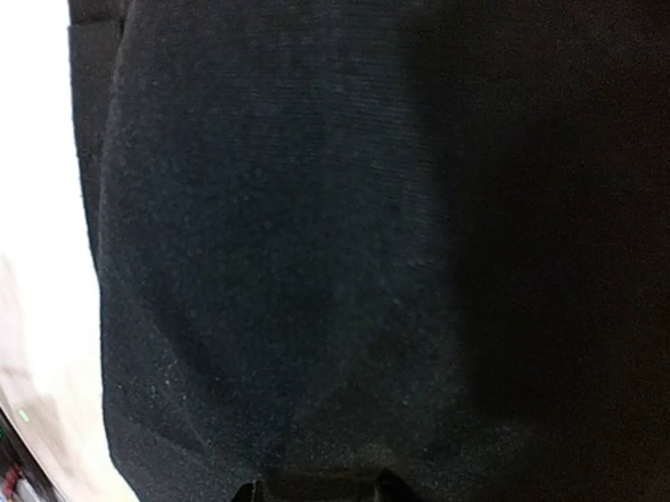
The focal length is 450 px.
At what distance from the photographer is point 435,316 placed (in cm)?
6.7

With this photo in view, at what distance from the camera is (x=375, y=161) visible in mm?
67

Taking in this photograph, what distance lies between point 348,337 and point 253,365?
0.95 inches

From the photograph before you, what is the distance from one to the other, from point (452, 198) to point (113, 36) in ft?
0.321

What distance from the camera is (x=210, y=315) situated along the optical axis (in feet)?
0.301

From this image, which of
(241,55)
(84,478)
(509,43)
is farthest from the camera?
(84,478)

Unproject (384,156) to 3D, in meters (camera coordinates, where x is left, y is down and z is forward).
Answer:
(-0.007, -0.014, 0.066)

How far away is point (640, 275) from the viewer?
5.1 centimetres

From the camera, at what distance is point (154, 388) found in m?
0.110

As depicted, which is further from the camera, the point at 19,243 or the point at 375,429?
the point at 19,243

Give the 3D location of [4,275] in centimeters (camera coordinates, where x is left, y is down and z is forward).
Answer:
(19.6, 1.3, 22.0)

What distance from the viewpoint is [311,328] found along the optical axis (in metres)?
0.080

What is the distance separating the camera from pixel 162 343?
0.337ft

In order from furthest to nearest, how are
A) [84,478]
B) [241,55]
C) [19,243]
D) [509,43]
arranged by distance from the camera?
[84,478], [19,243], [241,55], [509,43]

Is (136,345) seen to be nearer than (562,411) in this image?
No

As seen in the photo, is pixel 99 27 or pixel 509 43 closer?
pixel 509 43

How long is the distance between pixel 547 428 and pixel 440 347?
0.022 meters

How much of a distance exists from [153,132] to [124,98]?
14mm

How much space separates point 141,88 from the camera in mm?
88

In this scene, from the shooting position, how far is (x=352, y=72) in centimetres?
6.5

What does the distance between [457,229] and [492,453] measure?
1.48 inches

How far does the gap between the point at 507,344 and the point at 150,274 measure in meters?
0.078

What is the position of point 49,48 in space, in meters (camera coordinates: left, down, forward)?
(0.104, -0.076, 0.133)
